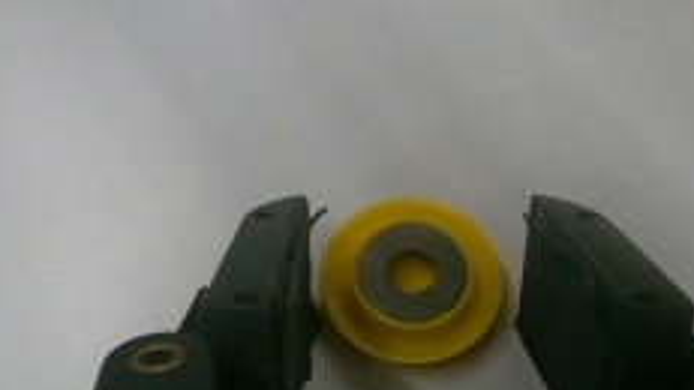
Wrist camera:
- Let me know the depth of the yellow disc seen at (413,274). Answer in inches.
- Relative to the camera, the yellow disc seen at (413,274) sits at a depth of 4.0 inches.
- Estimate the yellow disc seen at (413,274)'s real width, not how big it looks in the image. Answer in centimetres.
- The estimated width of the yellow disc seen at (413,274) is 2.9 centimetres.
